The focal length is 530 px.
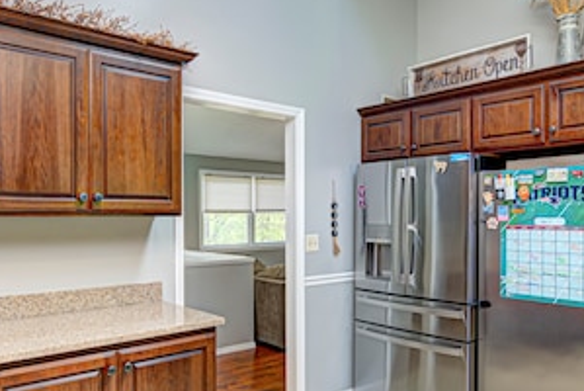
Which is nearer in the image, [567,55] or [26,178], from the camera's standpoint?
[26,178]

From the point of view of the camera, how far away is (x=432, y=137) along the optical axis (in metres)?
3.50

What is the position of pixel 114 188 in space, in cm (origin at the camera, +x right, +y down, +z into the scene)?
(-78, -3, 236)

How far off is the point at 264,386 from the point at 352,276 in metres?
1.14

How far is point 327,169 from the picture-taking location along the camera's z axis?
12.3ft

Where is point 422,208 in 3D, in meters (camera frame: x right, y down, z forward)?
(0.81, 0.08, 3.28)

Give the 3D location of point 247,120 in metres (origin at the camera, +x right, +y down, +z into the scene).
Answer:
(-0.48, -0.80, 5.79)

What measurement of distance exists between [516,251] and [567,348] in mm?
561

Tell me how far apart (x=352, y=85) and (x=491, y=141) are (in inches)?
44.9

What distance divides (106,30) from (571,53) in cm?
254

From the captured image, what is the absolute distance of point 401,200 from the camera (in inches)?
134

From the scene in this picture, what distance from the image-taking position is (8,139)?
2.09m

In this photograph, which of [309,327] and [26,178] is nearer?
[26,178]

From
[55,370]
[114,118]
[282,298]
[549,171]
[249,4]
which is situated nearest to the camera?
[55,370]

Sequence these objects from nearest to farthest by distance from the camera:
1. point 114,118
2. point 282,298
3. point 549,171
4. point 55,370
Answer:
point 55,370 → point 114,118 → point 549,171 → point 282,298

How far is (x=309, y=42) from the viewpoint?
3636 millimetres

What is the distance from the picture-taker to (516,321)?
2.93 metres

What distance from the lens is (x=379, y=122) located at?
3847 millimetres

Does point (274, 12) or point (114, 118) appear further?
point (274, 12)

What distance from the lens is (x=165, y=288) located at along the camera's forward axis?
2886mm

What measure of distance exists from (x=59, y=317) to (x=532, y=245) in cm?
241

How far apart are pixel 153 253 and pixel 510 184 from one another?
1998 mm

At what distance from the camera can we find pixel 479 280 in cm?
309
